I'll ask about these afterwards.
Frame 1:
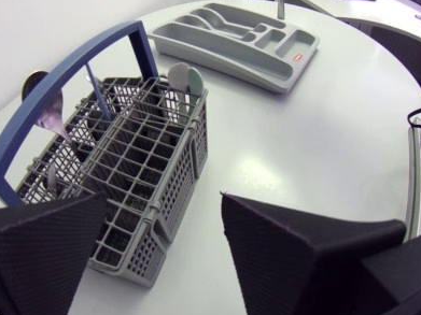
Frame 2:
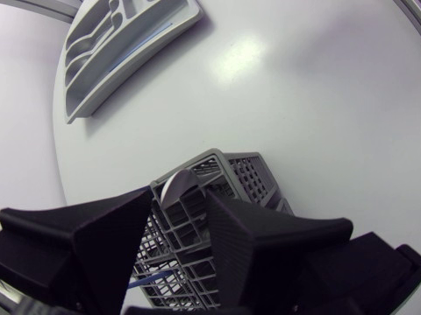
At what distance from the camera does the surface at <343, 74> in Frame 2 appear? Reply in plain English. The camera is separated from the surface at <343, 74> in Frame 2 by 17.8 centimetres.
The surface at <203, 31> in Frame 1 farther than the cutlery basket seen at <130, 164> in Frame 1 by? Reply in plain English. The surface at <203, 31> in Frame 1 is farther from the camera than the cutlery basket seen at <130, 164> in Frame 1 by 30.3 centimetres.
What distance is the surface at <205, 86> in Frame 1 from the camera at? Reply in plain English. The depth of the surface at <205, 86> in Frame 1 is 47.0 centimetres.
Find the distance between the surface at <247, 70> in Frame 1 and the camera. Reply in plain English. Relative to the camera, the surface at <247, 70> in Frame 1 sits at a depth of 43.3 centimetres.
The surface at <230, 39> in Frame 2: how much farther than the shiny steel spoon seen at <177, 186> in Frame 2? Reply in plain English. Depth-wise, the surface at <230, 39> in Frame 2 exceeds the shiny steel spoon seen at <177, 186> in Frame 2 by 11.8 centimetres.
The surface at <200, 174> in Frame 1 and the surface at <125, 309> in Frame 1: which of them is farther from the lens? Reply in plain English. Of the surface at <200, 174> in Frame 1 and the surface at <125, 309> in Frame 1, the one farther from the camera is the surface at <200, 174> in Frame 1.
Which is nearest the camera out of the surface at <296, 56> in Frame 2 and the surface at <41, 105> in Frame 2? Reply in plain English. Of the surface at <296, 56> in Frame 2 and the surface at <41, 105> in Frame 2, the lower depth value goes to the surface at <296, 56> in Frame 2.
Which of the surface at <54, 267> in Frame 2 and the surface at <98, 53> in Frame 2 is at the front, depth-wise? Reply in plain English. Looking at the surface at <54, 267> in Frame 2 and the surface at <98, 53> in Frame 2, the camera sits closer to the surface at <54, 267> in Frame 2.
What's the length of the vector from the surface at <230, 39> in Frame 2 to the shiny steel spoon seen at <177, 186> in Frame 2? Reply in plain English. The Euclidean distance from the surface at <230, 39> in Frame 2 to the shiny steel spoon seen at <177, 186> in Frame 2 measures 21.9 centimetres.
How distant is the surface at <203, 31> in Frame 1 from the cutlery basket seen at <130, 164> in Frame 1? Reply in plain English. The distance of the cutlery basket seen at <130, 164> in Frame 1 from the surface at <203, 31> in Frame 1 is about 43.2 centimetres.
